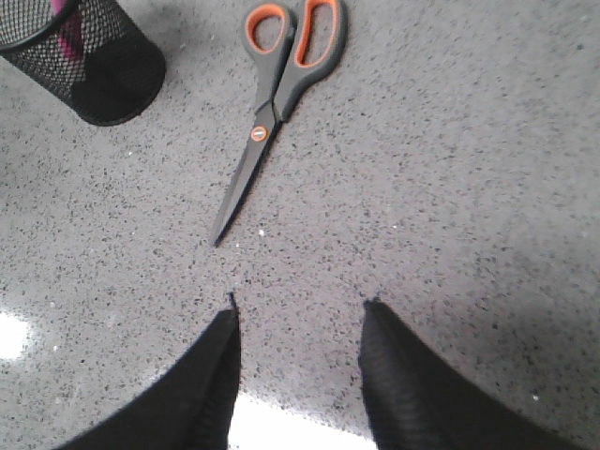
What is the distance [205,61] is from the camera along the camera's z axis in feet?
1.147

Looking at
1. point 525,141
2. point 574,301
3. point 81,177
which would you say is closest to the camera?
point 574,301

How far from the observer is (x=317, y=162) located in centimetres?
29.8

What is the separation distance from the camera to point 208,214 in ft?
1.001

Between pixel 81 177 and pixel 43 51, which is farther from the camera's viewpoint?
pixel 81 177

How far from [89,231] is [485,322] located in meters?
0.263

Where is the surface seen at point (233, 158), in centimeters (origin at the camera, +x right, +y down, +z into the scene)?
(-4.8, -3.9, 31.4)

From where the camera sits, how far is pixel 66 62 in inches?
11.39

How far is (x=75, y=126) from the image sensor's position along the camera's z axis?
1.180 feet

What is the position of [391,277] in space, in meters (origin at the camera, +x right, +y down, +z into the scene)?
(0.050, 0.036, 0.262)

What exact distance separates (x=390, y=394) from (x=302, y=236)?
19.4cm

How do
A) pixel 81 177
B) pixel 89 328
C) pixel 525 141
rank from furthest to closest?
1. pixel 81 177
2. pixel 89 328
3. pixel 525 141

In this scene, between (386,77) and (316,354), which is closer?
(316,354)

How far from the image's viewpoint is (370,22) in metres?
0.324

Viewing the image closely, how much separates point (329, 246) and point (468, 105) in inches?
4.80

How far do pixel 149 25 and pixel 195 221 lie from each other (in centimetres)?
18.2

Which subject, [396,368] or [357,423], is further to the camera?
[357,423]

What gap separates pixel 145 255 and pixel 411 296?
0.173 m

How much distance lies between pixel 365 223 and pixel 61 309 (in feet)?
0.688

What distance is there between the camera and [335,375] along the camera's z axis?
0.828 feet

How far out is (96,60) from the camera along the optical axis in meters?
0.302

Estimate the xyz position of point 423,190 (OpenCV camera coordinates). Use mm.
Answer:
(71, -15, 274)

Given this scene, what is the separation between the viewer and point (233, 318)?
10.8cm
